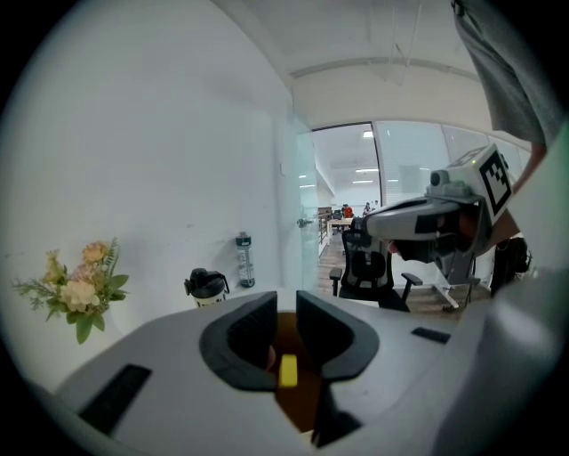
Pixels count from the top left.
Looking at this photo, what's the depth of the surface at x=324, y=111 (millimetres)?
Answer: Somewhere near 1363mm.
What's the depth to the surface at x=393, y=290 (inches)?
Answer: The camera is 35.4in from the surface at x=393, y=290.
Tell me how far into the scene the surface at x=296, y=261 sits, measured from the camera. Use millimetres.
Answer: About 1258mm from the camera.
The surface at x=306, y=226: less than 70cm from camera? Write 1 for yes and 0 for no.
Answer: 0
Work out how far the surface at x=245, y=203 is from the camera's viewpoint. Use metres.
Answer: Looks like 0.655m.
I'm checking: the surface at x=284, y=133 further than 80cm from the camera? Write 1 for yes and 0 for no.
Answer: 1
